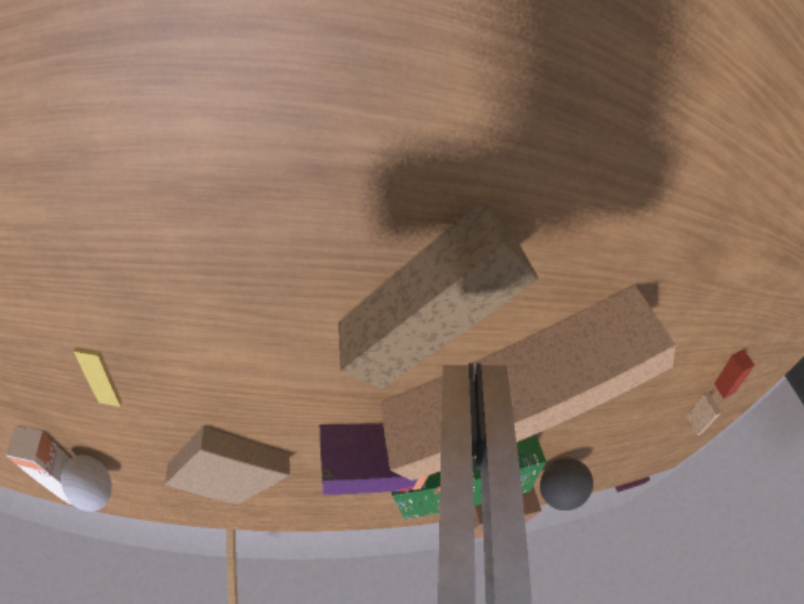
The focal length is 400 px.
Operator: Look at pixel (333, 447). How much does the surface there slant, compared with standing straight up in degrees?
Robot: roughly 0°
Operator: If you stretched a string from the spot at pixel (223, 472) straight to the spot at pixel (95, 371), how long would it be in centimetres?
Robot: roughly 13.3 centimeters
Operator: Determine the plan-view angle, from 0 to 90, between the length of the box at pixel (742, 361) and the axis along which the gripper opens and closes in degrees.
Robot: roughly 77°
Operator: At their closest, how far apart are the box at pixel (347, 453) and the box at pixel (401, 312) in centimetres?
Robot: roughly 9.7 centimeters
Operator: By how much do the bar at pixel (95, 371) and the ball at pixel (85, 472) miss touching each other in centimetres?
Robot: roughly 11.7 centimeters
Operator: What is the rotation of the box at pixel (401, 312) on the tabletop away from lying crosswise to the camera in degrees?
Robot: roughly 44°
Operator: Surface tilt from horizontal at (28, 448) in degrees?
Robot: roughly 89°
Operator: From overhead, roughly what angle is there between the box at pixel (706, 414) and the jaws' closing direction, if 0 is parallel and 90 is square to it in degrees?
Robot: roughly 84°
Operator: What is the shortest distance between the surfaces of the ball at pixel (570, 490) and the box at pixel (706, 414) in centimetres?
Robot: roughly 17.7 centimeters
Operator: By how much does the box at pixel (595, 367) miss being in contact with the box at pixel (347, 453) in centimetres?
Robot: roughly 0.9 centimeters
